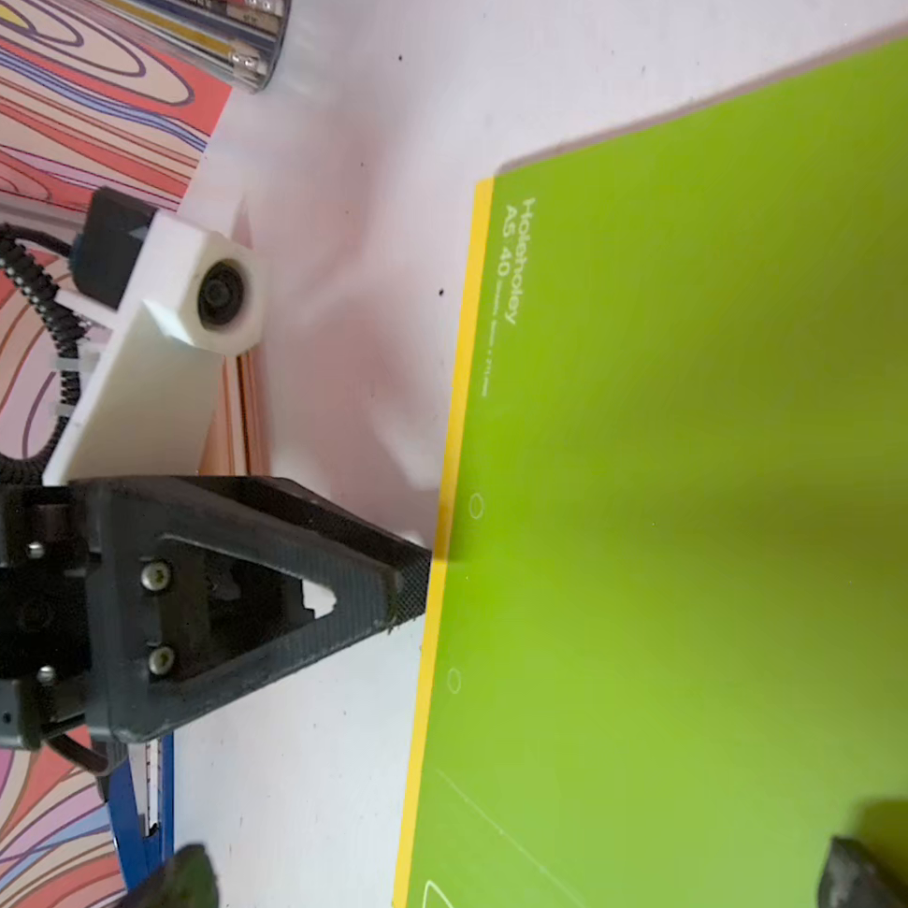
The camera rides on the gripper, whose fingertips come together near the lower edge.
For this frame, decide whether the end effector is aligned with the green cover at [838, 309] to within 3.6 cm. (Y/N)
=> N
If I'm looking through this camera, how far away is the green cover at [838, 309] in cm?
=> around 10.2 cm
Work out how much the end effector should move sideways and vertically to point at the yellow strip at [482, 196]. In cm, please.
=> 1.6 cm left, then 8.5 cm up
